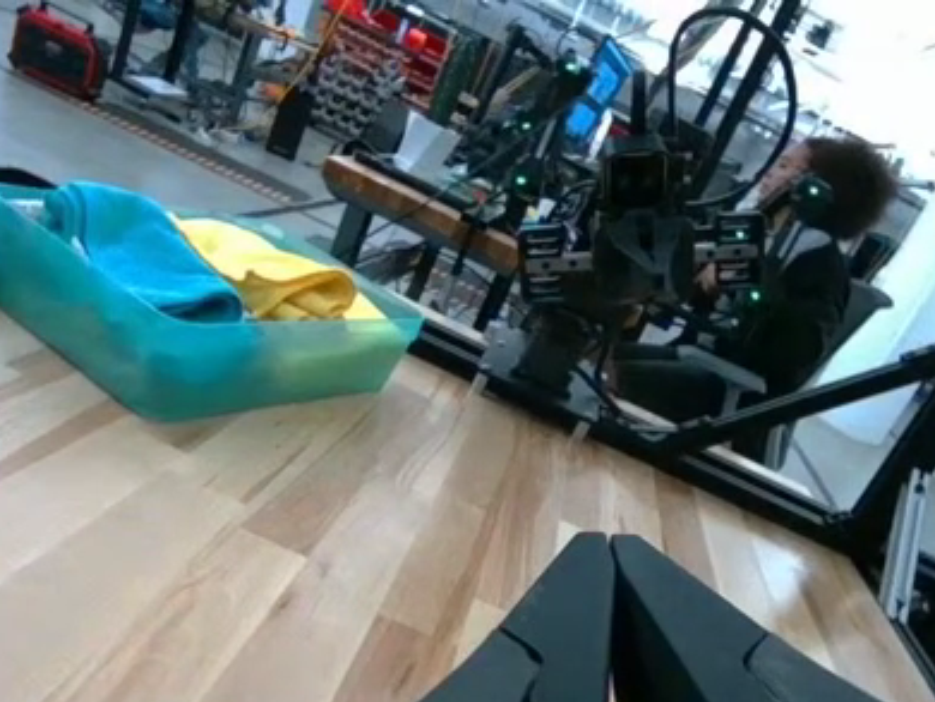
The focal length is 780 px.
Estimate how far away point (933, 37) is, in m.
4.512
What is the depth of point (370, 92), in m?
4.650
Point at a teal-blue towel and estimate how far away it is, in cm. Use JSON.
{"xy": [125, 231], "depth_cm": 49.5}
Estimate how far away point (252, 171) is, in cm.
486.0
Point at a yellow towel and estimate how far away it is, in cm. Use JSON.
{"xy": [296, 288], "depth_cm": 54.4}
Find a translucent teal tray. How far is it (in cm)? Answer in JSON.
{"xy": [185, 370], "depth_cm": 43.9}
